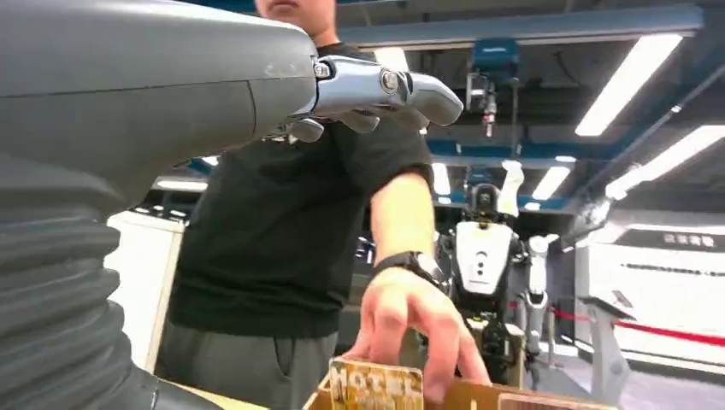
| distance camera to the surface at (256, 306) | 63.5 cm |
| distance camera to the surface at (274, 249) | 64.1 cm |
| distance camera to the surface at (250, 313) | 63.4 cm |
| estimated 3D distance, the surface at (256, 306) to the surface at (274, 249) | 10.1 cm |
